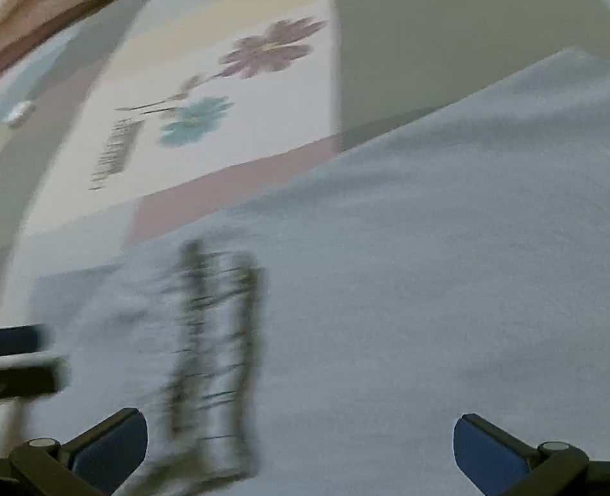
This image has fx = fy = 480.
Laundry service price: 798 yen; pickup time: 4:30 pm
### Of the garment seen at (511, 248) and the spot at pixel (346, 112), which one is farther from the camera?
spot at pixel (346, 112)

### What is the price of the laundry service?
The laundry service costs 798 yen.

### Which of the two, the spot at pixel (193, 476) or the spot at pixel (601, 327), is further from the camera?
spot at pixel (193, 476)

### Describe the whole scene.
A plain grey-blue cloth with dark, ruffled-looking trim lies spread over a patterned fabric with pastel blocks and printed flowers. Dark gripper fingers with blue pads show at the lower left and lower right edges.

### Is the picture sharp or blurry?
The picture is rather blurry, especially toward the left side.

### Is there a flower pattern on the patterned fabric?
Yes, the patterned fabric has flowers printed on it.

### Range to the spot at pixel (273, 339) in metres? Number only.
0.244

